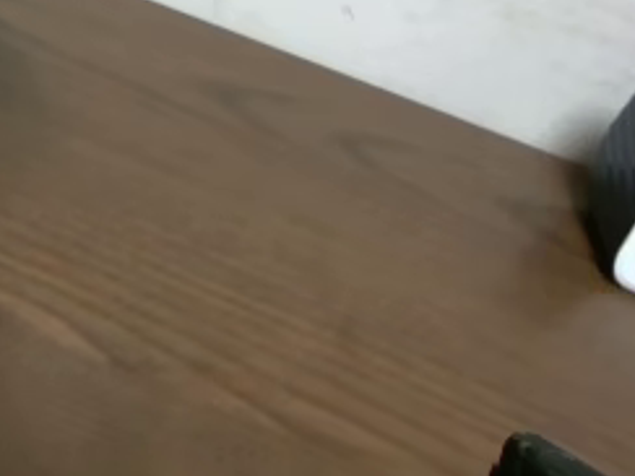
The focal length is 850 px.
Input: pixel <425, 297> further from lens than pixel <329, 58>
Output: No
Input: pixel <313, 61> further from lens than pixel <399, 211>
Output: Yes
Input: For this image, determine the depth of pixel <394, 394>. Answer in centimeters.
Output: 37.5cm
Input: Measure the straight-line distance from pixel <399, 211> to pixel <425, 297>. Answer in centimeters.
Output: 6.9cm
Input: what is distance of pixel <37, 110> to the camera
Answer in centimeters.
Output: 42.6cm
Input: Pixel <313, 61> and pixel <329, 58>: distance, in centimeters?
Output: 1.1cm
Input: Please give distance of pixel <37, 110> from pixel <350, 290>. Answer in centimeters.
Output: 18.5cm
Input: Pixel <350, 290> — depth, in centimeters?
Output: 41.7cm
